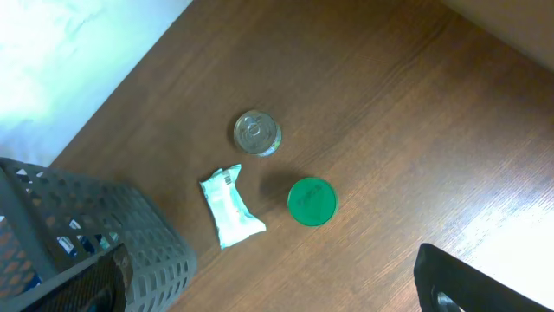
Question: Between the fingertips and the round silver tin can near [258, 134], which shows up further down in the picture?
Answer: the fingertips

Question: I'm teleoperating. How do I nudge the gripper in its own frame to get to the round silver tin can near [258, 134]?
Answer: 2.9 centimeters left, 9.0 centimeters down, 36.3 centimeters forward

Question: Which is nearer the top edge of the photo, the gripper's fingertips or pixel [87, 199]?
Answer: pixel [87, 199]

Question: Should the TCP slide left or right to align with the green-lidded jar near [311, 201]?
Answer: right

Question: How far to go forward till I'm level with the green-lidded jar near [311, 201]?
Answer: 24.5 centimeters

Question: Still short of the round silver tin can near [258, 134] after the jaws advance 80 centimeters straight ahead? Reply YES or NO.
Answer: NO

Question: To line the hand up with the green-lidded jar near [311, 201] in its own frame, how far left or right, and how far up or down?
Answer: 4.7 centimeters right, 14.1 centimeters down

